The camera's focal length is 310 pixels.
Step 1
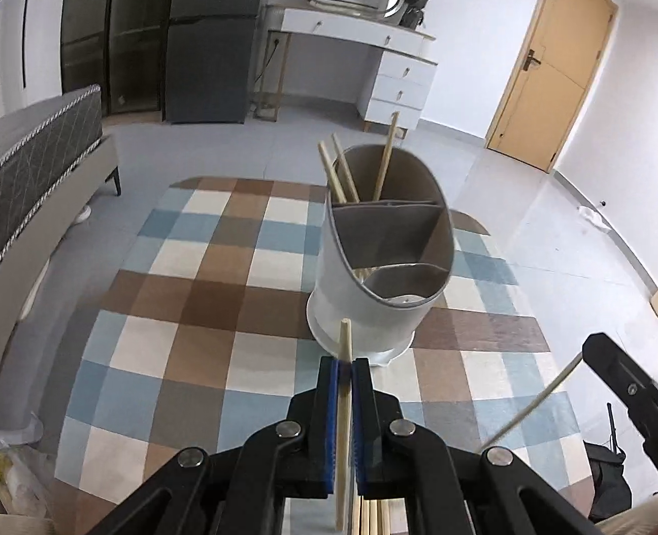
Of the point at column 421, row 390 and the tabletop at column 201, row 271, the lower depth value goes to the point at column 421, row 390.
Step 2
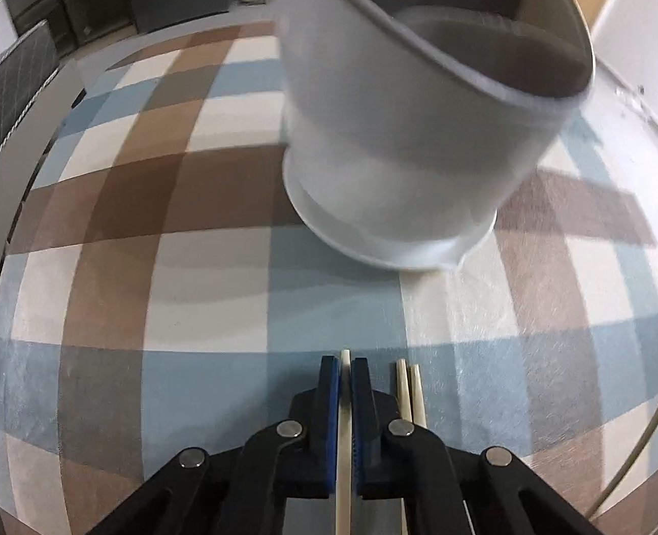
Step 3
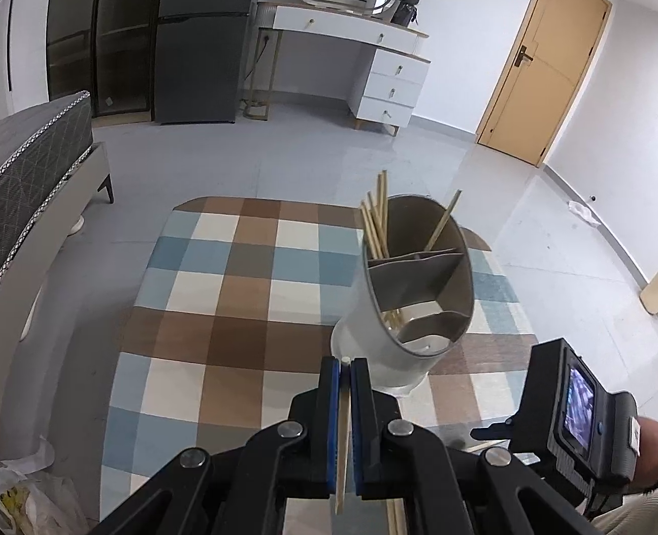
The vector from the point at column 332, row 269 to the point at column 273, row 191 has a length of 83 cm.
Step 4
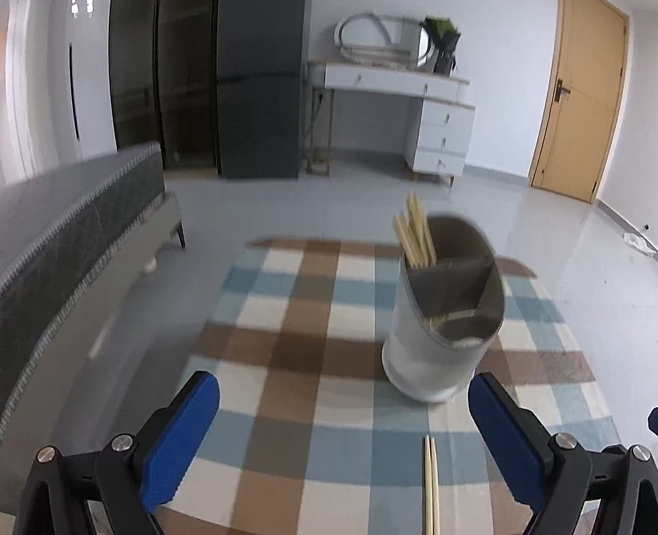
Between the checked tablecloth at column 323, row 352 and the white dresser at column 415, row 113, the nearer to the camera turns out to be the checked tablecloth.
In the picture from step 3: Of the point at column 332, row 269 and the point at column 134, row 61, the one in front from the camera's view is the point at column 332, row 269.
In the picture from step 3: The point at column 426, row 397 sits 32 cm from the camera.
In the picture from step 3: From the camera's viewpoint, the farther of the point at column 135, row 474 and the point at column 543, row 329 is the point at column 543, row 329.
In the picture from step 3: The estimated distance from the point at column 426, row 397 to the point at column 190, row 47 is 176 cm.
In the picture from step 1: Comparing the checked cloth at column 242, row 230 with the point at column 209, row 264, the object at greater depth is the checked cloth at column 242, row 230.
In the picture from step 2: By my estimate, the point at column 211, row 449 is 12 cm from the camera.
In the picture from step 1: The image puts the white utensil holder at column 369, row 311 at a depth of 24 cm.
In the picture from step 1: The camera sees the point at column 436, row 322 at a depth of 36 cm.
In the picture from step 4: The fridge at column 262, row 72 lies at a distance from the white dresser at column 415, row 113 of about 97 cm.
